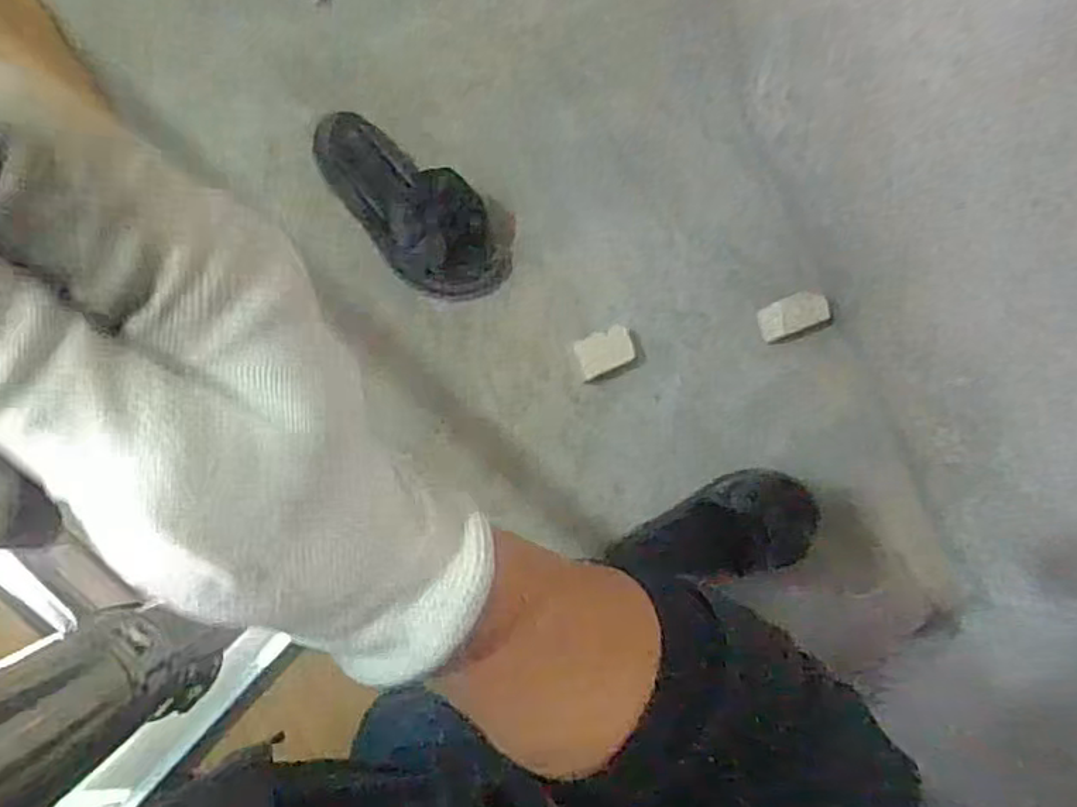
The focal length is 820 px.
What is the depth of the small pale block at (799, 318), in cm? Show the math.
Opposite edges: (759, 330), (830, 303)
True span ≈ 8.6 cm
Span in pixels = √((830 - 759)² + (330 - 303)²) = 76 px
Distance from the camera = focal length × true span / span in pixels = 820 × 8.6 / 76 = 92.8 cm
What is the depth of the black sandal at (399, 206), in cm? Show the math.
Opposite edges: (315, 127), (499, 287)
True span ≈ 25.6 cm
Span in pixels = √((499 - 315)² + (287 - 127)²) = 244 px
Distance from the camera = focal length × true span / span in pixels = 820 × 25.6 / 244 = 86.0 cm
